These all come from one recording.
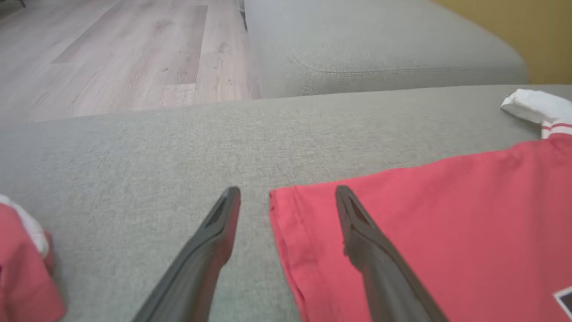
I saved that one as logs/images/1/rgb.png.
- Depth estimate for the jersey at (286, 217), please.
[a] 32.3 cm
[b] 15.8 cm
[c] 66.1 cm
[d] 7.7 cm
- [b] 15.8 cm
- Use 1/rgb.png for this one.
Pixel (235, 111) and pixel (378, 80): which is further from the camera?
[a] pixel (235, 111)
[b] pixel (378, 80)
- [b] pixel (378, 80)
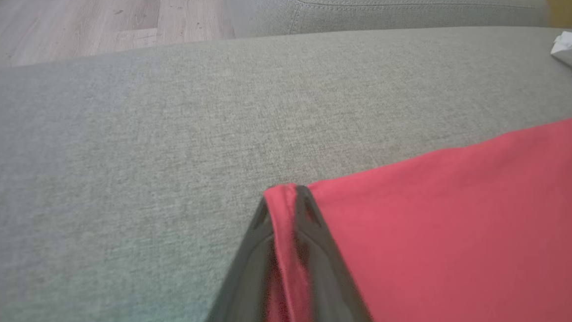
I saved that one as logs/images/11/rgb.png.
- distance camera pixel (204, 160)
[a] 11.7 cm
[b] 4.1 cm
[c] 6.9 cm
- [a] 11.7 cm
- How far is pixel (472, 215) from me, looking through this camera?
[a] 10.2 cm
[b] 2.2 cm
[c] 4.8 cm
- [a] 10.2 cm
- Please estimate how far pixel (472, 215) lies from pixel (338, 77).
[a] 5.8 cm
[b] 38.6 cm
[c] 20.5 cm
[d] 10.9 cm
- [d] 10.9 cm
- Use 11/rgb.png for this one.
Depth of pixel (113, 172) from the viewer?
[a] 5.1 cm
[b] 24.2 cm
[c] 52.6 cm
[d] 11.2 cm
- [d] 11.2 cm
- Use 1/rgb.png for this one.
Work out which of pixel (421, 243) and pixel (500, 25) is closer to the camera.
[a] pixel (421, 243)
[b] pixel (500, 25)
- [a] pixel (421, 243)
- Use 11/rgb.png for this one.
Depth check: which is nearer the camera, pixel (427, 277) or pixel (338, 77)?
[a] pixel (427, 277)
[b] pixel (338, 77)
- [a] pixel (427, 277)
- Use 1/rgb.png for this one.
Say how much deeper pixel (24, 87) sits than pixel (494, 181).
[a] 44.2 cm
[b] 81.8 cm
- [b] 81.8 cm
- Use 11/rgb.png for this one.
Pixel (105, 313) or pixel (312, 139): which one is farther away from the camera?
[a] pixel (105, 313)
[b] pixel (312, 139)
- [b] pixel (312, 139)
